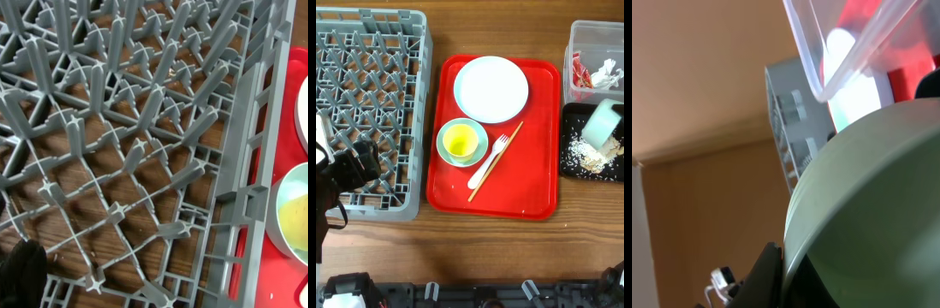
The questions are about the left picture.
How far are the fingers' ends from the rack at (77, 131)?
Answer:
~154 millimeters
